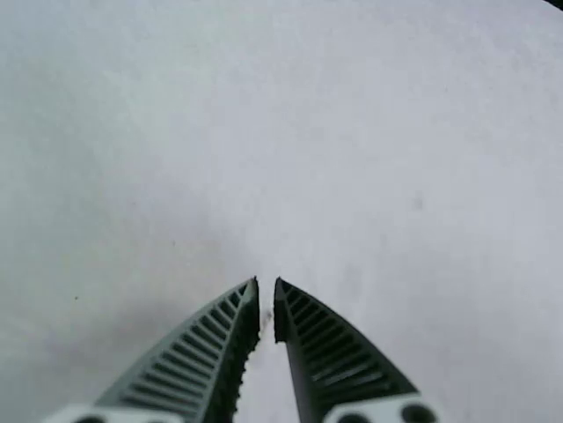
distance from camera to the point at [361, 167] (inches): 8
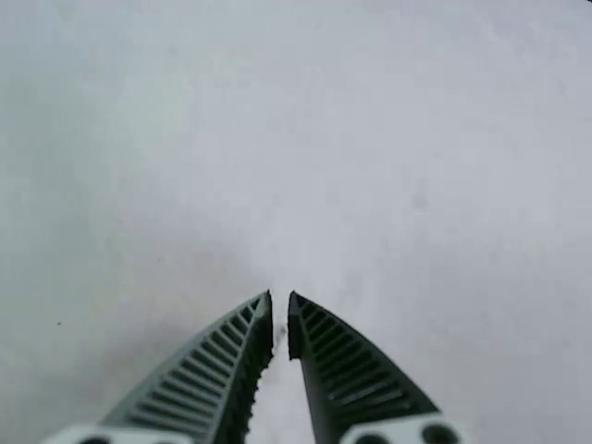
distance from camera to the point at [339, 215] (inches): 7
